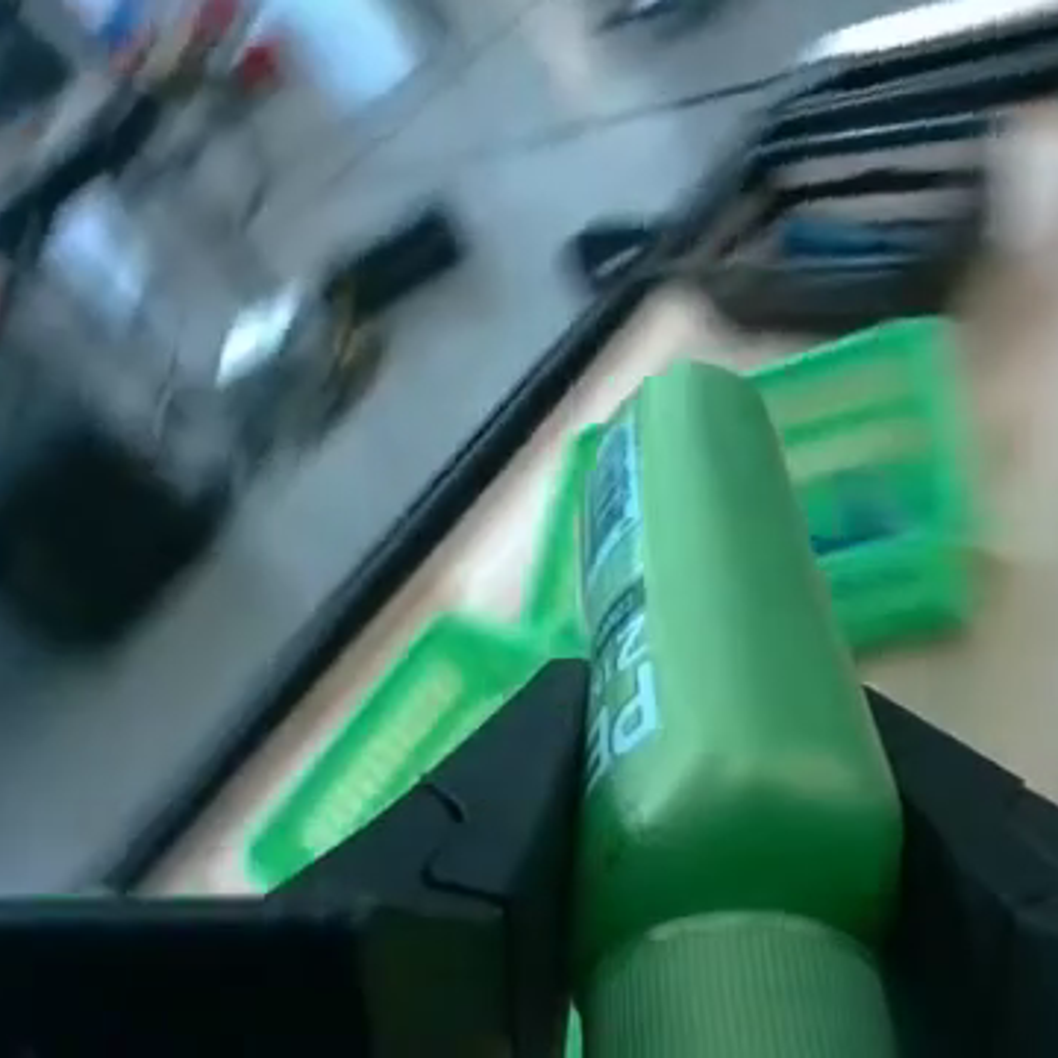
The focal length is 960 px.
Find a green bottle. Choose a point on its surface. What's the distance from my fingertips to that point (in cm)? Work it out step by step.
Where the fingertips would meet: at (693, 704), depth: about 11.0 cm
Green bottle: at (745, 824), depth: about 6.9 cm
Forward = object depth - fingertip depth = 6.9 - 11.0 = -4.1 cm
Right of the fingertips: about 0.0 cm
Down from the fingertips: about 0.2 cm
Straight-line distance = sqrt(forward^2 + right^2 + down^2) = sqrt((-4.1)^2 + 0.0^2 + 0.2^2) = 4.1 cm
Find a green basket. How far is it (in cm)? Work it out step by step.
Position in the image: (468, 662)
Edge pixels: (253, 878), (500, 630)
Apparent size = sqrt((500 - 253)^2 + (878 - 630)^2) = 350 px
True size: about 11.6 cm
Depth = focal length * true size / apparent size = 960 * 11.6 / 350 = 31.8 cm
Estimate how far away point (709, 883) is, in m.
0.069
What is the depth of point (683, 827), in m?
0.069
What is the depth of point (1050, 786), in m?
0.267
